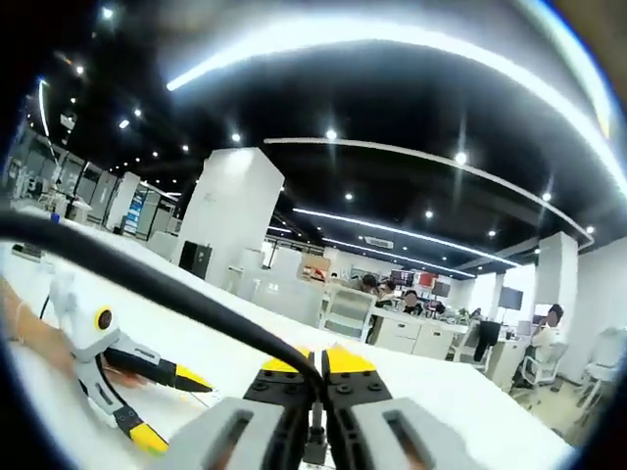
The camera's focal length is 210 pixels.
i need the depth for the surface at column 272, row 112 2.32 metres
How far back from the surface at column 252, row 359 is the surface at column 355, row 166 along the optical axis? 2.79 metres
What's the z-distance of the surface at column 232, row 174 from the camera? 2.66 metres
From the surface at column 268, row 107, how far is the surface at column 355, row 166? 1.66 metres
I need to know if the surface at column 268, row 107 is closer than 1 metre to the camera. no
